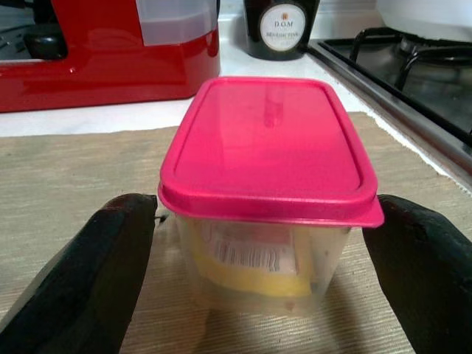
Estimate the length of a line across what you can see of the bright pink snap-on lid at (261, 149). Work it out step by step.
Real size: about 6.0 cm
Opposite edges: (171, 145), (366, 155)
Size in the image = sqrt((366 - 171)^2 + (155 - 145)^2) = 195 px
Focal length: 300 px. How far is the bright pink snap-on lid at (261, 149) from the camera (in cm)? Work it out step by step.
Distance = focal length * real size / size in the image = 300 * 6.0 / 195 = 9.2 cm
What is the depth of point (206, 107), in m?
0.121
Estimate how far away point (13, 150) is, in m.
0.203
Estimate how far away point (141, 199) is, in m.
0.087
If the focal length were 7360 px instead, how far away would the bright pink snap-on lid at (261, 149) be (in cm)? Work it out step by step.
Distance = focal length * real size / size in the image = 7360 * 6.0 / 195 = 226.5 cm
